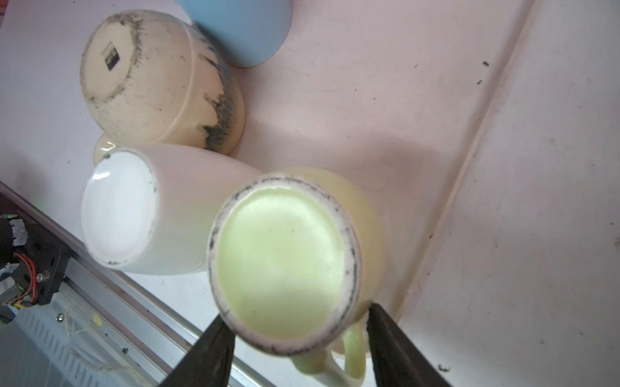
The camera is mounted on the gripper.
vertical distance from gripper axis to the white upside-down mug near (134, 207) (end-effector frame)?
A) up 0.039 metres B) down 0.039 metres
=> A
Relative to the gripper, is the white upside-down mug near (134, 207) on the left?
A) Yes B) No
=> A
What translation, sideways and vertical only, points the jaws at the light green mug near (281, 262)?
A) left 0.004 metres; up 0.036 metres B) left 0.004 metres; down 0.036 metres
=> A
